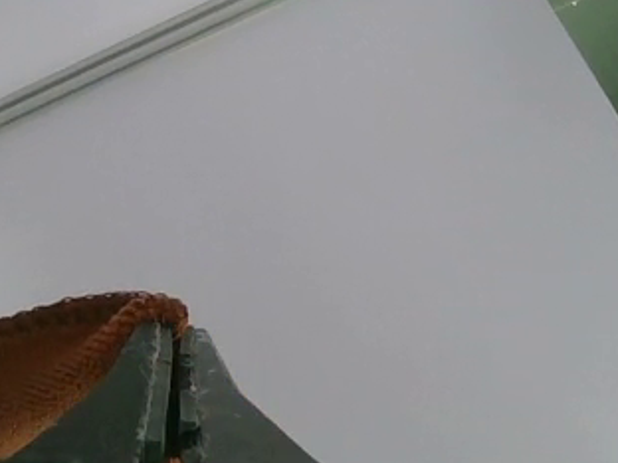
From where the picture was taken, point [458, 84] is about one hundred centimetres away.
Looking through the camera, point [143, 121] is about one hundred one centimetres away.
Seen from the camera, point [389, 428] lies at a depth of ninety centimetres.
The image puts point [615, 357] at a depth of ninety-one centimetres.
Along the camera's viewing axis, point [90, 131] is one hundred two centimetres out.
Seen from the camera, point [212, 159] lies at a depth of ninety-nine centimetres.
